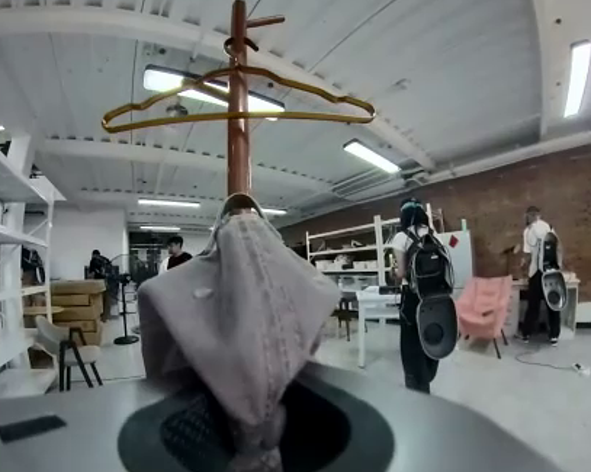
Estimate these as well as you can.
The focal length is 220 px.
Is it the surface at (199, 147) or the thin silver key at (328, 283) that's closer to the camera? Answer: no thin silver key in view
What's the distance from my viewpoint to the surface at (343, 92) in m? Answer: around 2.12 metres
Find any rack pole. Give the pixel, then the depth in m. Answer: (238, 96), 0.31 metres
